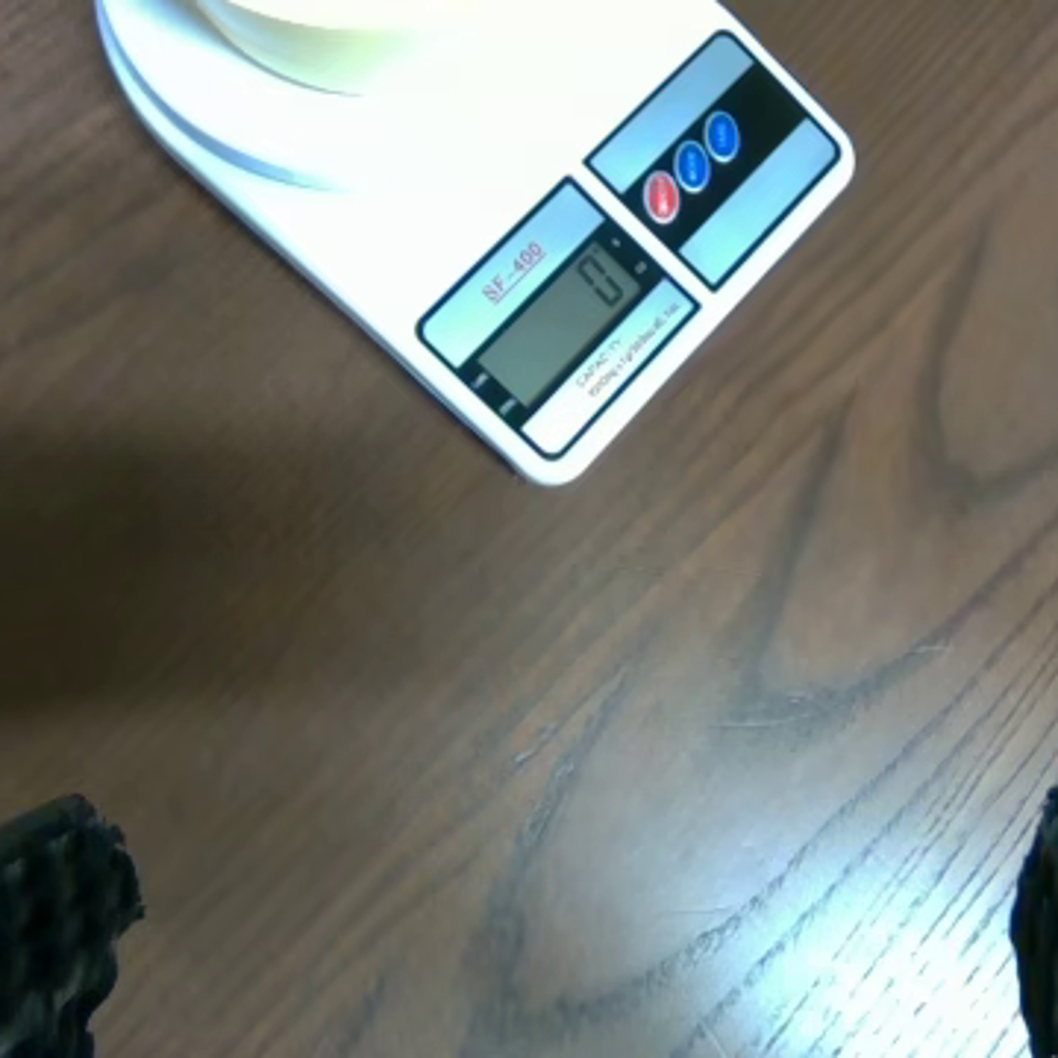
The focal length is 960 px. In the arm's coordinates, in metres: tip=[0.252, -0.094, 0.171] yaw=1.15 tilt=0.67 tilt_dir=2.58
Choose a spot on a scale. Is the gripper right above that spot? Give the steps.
Scale: pixel (536, 204)
Going straight down, the gripper lands at: (505, 782)
Error right in the image ≈ 0.004 m
Error up in the image ≈ 0.163 m
Image right, in the arm's axes = (cos(yaw), sin(yaw)) = (cos(1.15), sin(1.15)) = (0.408, 0.913)
Image up, in the arm's axes = (-sin(yaw), cos(yaw)) = (-0.913, 0.408)
Move = error right · image right + error up · image up = 0.004 · (0.408, 0.913) + 0.163 · (-0.913, 0.408) = (-0.147, 0.070) m
Target = tip + move = (0.252, -0.094) + (-0.147, 0.070) = (0.105, -0.024) m
Distance to move = √((-0.147)² + 0.070²) = 0.163 m
Lined up (within 0.02 m)? 0.163 ≥ 0.02, so no
